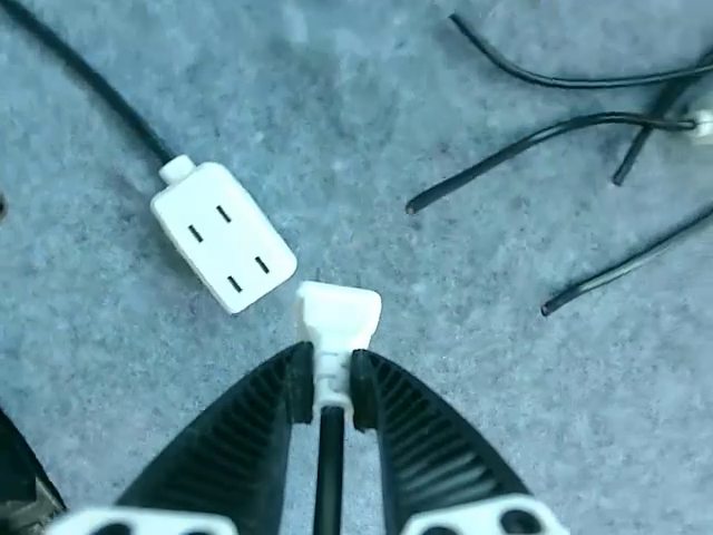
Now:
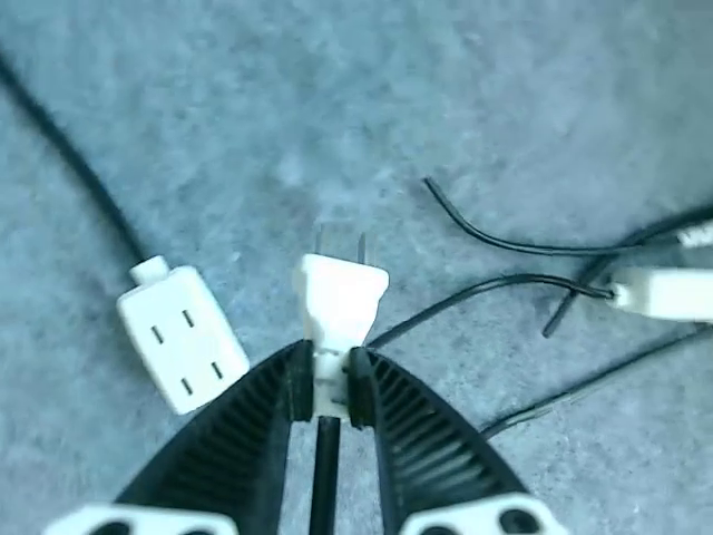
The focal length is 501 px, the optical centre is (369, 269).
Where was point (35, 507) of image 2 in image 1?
[109, 405]
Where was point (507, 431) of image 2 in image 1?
[581, 299]
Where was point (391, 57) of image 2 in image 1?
out of view
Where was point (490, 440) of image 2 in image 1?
[558, 309]
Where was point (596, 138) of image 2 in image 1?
out of view
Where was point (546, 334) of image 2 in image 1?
[617, 183]
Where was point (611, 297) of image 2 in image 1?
[692, 126]
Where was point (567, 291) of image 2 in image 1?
[638, 129]
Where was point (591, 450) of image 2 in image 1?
[677, 314]
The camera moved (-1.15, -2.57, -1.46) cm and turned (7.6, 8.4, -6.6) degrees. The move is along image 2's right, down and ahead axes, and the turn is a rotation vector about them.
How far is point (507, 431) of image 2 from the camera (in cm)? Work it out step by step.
Match in image 1: (581, 299)
Lens distortion: small
Without the rotation = (581, 299) rotated by (-7.6, -8.4, 6.6) degrees = (494, 383)
Shift in y = 383 - 431 = -48 px
Pixels from centre = 383 - 269 = 114 px
Depth = (focal length × move down - pixels from centre × move ahead) / shift = (501 × (-2.57) - 114 × (-1.46)) / (-48) = (-1287.57 - (-166.44)) / (-48) = -1121.13 / (-48) = 23.4 cm
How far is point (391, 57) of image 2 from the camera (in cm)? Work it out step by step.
Match in image 1: out of view, so can't triangulate
Estimated depth ≈ 20.2 cm
